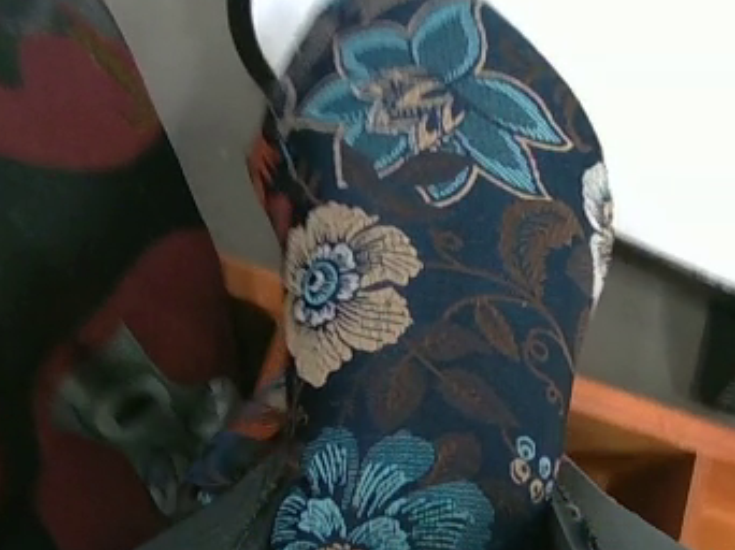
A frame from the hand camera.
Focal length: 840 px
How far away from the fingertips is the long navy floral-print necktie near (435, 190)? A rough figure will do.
5 centimetres.
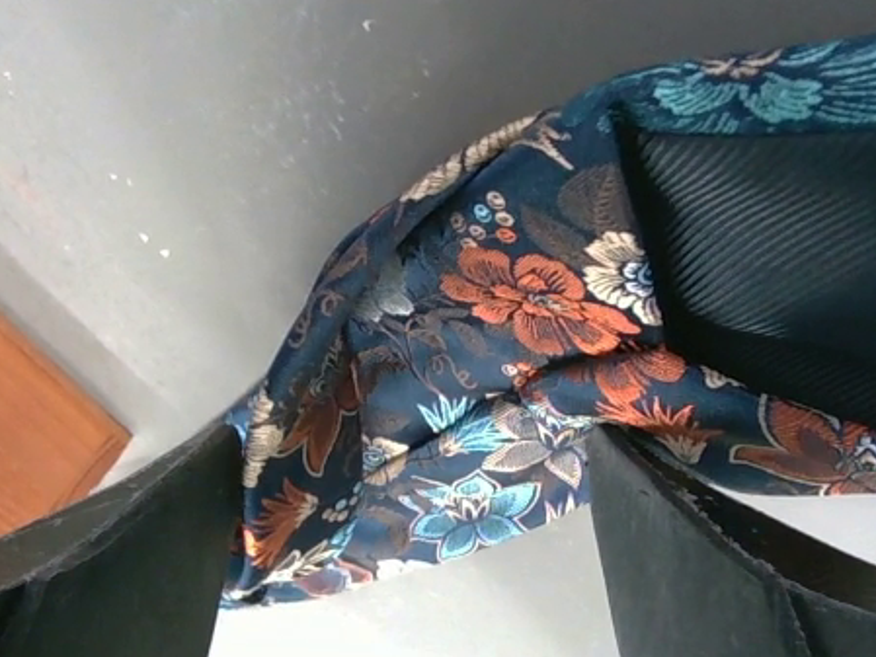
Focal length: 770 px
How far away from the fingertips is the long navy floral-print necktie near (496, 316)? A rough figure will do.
4 centimetres.
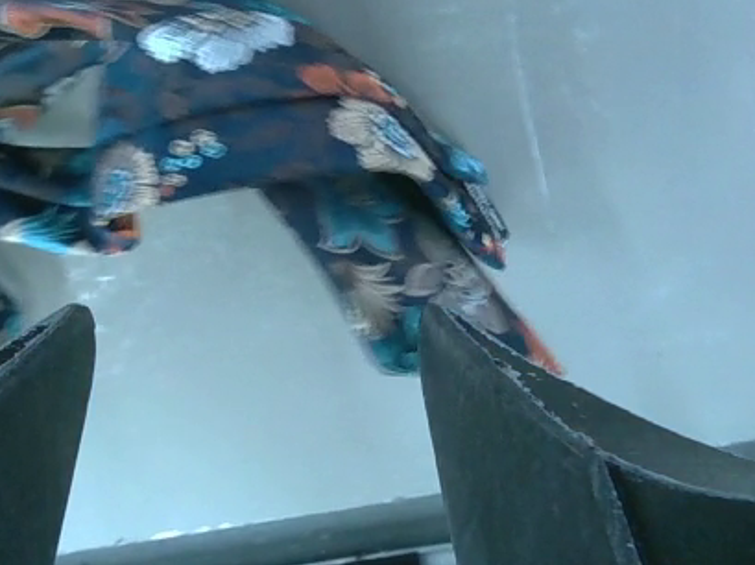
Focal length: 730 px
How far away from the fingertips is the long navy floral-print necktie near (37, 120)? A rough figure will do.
11 centimetres.
